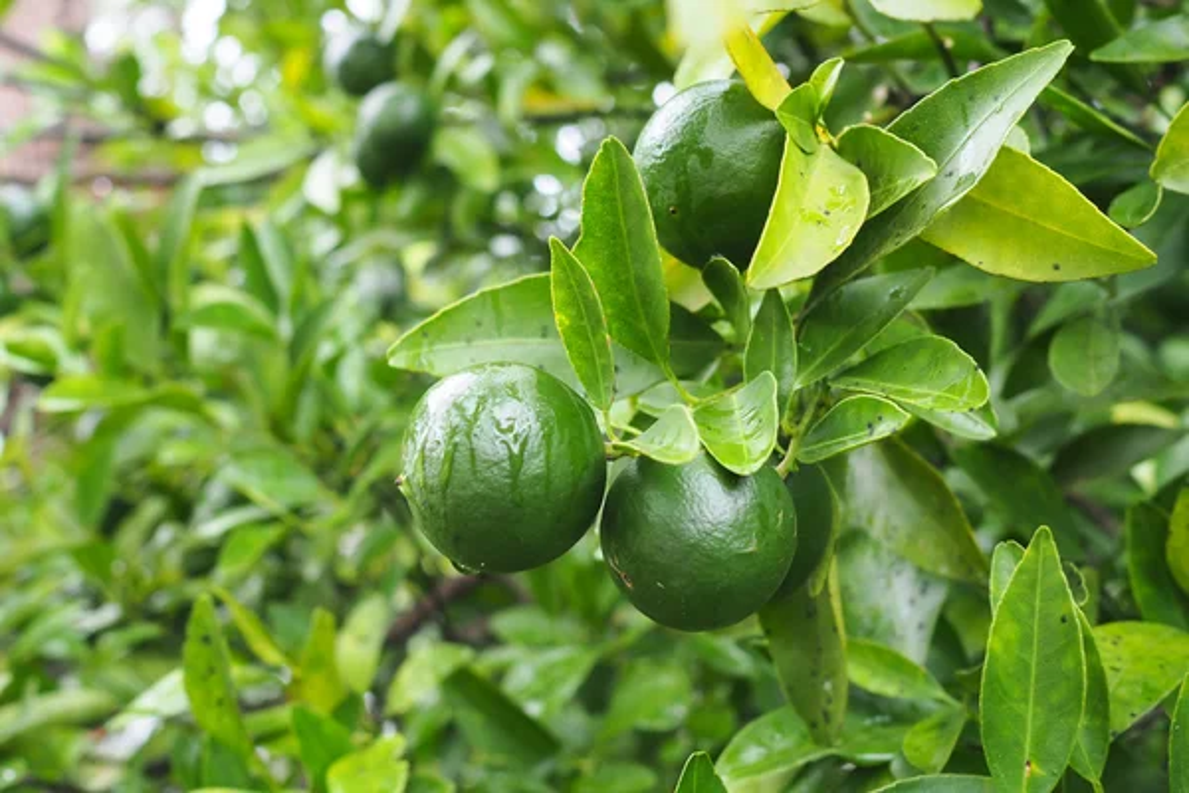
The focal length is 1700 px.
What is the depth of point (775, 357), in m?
0.48
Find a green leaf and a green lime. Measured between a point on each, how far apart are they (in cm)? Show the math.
Green leaf: at (954, 149), depth ≈ 46.1 cm
Green lime: at (504, 466), depth ≈ 45.1 cm
Offset across the image ≈ 14.9 cm
Depth offset = 46.1 − 45.1 = 1.0 cm
Distance = √(offset across the image² + depth offset²) = √(14.9² + 1.0²) = 14.9 cm
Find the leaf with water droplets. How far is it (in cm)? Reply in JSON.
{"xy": [809, 217], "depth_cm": 45.7}
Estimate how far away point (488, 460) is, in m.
0.45
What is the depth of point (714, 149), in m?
0.48
